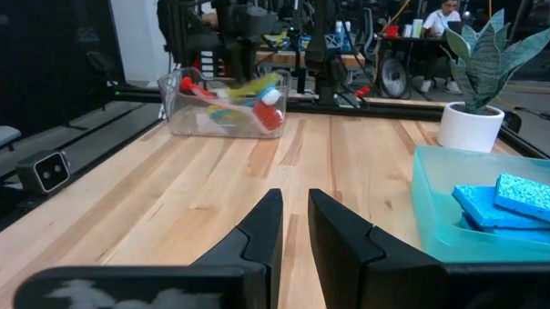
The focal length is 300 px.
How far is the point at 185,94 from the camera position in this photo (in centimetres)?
56.0

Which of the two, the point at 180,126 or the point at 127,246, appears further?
the point at 180,126

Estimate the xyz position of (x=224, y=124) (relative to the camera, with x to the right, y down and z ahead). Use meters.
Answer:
(-0.099, -0.059, 0.579)

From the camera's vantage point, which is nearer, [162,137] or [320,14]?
[162,137]

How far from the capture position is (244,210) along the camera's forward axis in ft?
1.242

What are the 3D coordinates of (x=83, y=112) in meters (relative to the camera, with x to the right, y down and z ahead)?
(-2.086, -0.461, 3.192)

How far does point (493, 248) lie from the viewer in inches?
9.96

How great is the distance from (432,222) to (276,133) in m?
0.350

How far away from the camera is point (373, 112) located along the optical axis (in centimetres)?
72.0

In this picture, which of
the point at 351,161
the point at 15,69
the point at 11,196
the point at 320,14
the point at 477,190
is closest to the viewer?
the point at 477,190

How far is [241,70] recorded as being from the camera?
553mm

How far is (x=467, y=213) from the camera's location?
331 millimetres

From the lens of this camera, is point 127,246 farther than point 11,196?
No

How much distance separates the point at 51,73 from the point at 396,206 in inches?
132.61

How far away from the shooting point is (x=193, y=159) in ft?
1.653

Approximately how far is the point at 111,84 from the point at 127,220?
1.978 feet

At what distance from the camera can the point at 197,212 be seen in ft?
1.221

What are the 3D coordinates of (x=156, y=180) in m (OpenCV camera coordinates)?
(-0.176, 0.039, 0.438)

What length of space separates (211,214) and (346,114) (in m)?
0.475

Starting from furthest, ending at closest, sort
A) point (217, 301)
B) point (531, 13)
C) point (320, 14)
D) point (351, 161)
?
1. point (531, 13)
2. point (320, 14)
3. point (351, 161)
4. point (217, 301)

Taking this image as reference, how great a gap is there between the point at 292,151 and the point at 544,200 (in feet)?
1.139

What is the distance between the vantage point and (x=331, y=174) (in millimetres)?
469

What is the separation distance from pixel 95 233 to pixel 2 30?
297.1 cm
